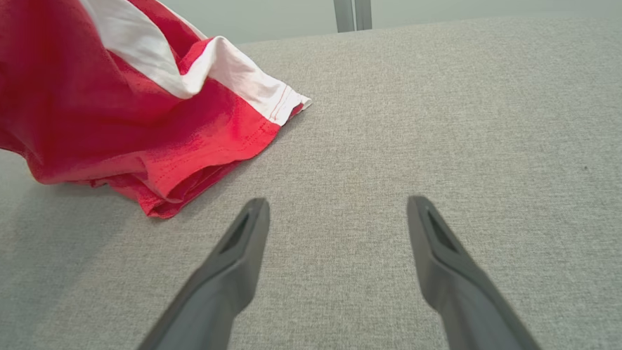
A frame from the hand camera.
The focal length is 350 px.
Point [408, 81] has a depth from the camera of 12.8 in.
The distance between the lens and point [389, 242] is 8.3 in.
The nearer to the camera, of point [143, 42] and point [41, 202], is point [143, 42].
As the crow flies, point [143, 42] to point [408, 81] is 8.8 in.
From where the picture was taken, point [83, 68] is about 8.1 in away.
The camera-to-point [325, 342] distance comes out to 7.2 in.
